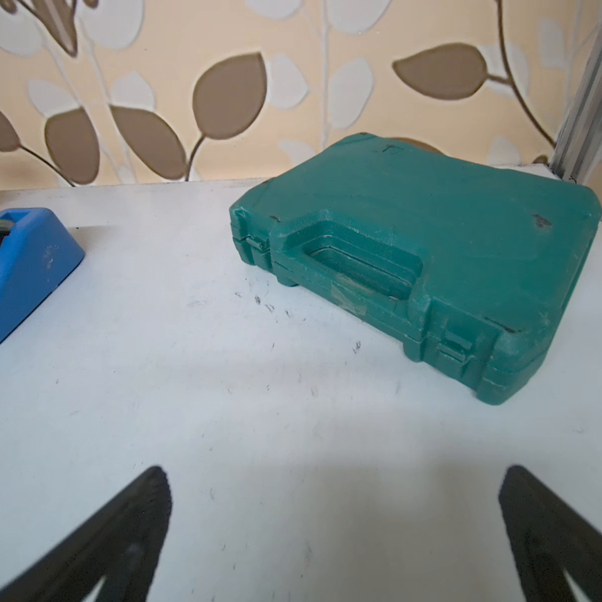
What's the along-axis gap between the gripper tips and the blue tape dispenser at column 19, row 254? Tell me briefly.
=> Roughly 18.8 cm ahead of the tips.
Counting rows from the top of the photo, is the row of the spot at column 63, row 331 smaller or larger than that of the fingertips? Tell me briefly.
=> The row number is smaller for the spot at column 63, row 331.
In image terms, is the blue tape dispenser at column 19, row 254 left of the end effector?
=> yes
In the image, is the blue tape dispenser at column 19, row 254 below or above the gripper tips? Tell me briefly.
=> The blue tape dispenser at column 19, row 254 appears above the gripper tips in the image.
